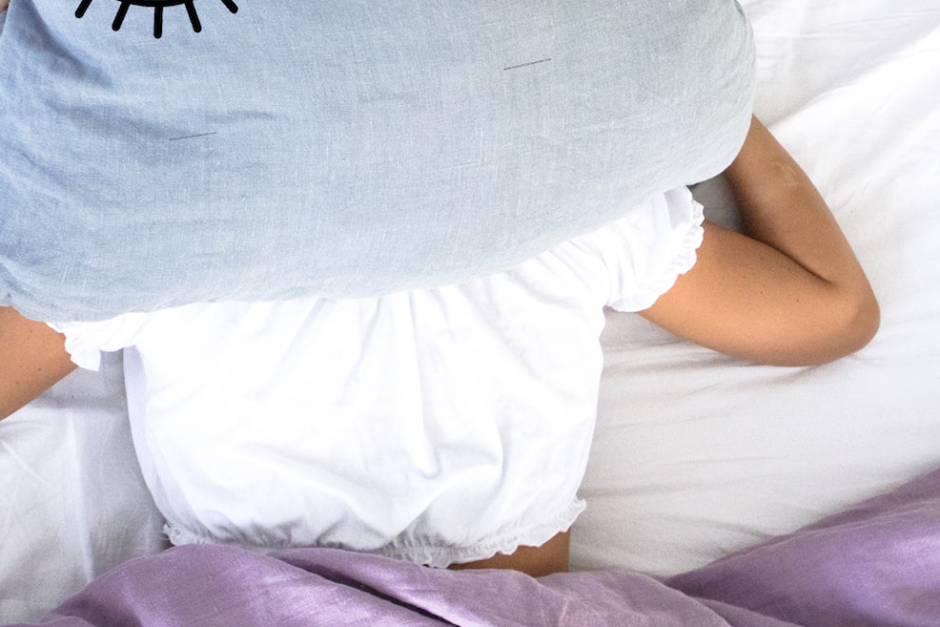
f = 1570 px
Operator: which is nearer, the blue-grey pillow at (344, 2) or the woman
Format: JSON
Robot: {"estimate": "blue-grey pillow"}
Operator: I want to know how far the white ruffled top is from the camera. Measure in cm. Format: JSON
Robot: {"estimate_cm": 113.2}
